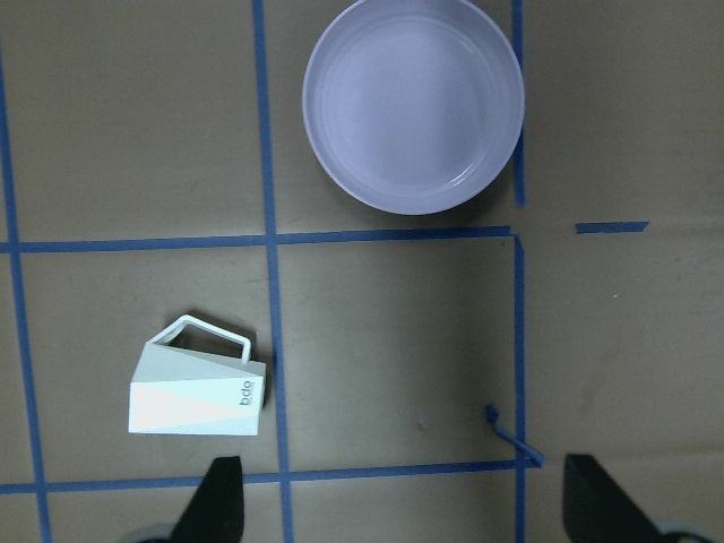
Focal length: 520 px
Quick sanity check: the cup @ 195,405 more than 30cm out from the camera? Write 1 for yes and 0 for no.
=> 1
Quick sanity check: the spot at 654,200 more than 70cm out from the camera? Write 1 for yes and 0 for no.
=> 0
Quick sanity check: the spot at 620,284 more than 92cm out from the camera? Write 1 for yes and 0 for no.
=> 0
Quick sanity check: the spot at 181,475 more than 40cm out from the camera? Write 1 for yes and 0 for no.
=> 1
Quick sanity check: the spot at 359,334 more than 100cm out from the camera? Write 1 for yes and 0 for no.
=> 0
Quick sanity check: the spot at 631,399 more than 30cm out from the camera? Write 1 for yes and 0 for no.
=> 1
